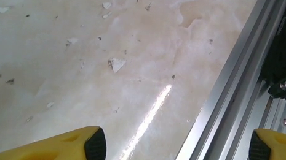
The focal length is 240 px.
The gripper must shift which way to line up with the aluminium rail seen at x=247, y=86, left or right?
Right

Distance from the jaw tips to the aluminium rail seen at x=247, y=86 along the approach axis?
187 mm

